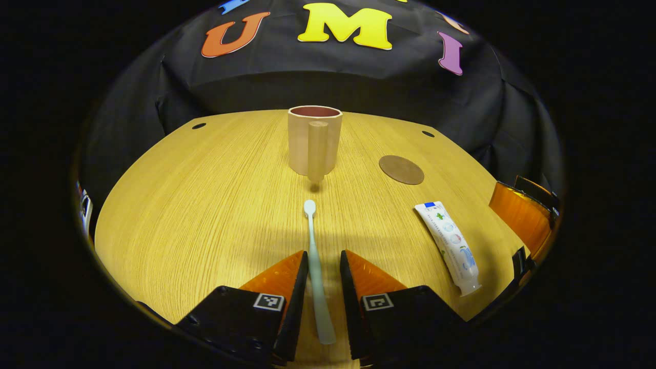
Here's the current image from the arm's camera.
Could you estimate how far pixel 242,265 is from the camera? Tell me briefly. 13 cm.
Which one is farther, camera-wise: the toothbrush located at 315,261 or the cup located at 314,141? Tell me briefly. Looks like the cup.
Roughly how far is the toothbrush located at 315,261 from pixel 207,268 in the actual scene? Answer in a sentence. I get 12 cm.
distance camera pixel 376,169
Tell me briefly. About 27 cm.
